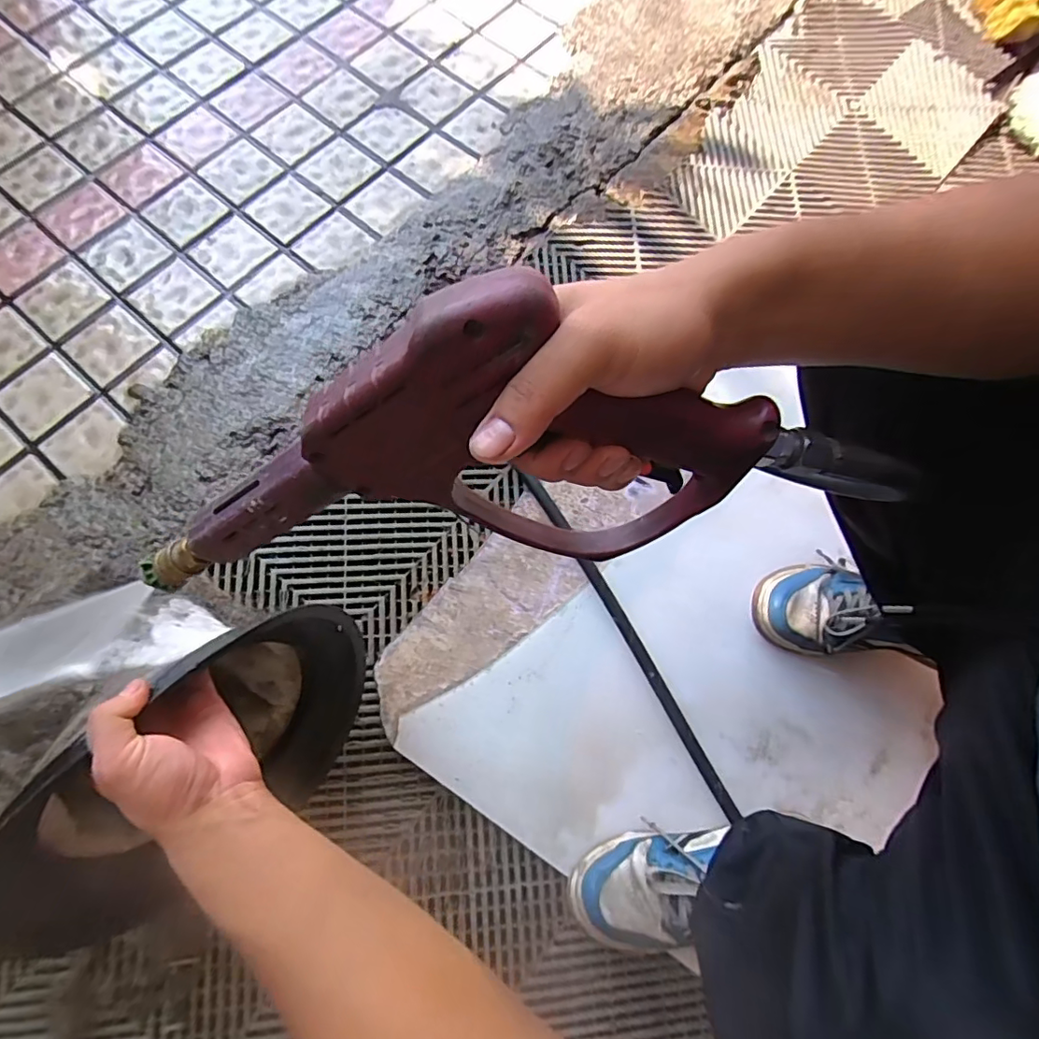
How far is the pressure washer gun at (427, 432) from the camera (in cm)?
26.9
